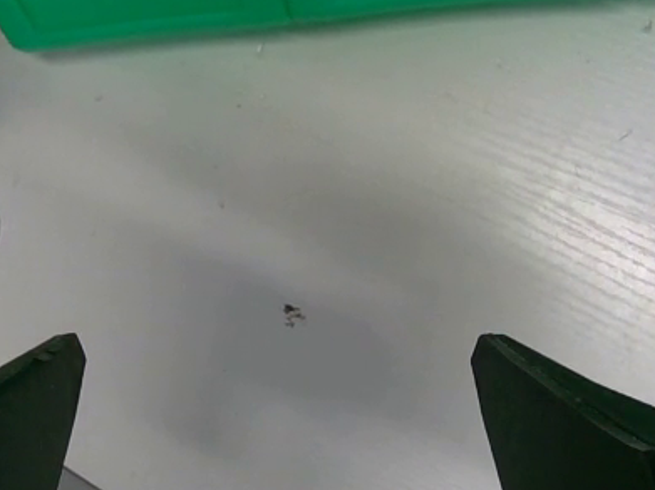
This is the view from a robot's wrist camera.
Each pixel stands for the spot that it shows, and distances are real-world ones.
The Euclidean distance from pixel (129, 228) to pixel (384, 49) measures 131 millimetres.
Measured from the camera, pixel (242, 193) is 273 millimetres away.
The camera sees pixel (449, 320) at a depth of 256 millimetres.
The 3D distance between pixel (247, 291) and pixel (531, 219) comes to 115 millimetres.
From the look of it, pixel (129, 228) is 284 millimetres from the camera.
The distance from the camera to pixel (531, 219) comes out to 248 millimetres.
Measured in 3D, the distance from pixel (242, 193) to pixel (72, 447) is 143 millimetres.
